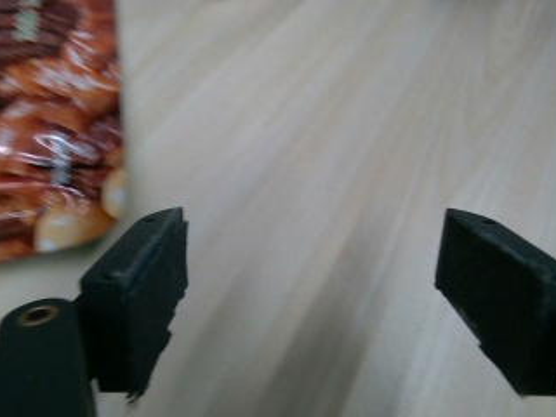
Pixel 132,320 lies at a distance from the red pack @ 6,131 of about 11.1 cm.
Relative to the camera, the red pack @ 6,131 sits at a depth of 13.5 cm.
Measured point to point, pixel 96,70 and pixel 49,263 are 8.5 cm apart.
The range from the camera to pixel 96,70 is 16.1 cm.
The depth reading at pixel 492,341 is 7.7 cm.
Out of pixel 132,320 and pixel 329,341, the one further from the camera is pixel 329,341.
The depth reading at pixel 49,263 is 12.8 cm.
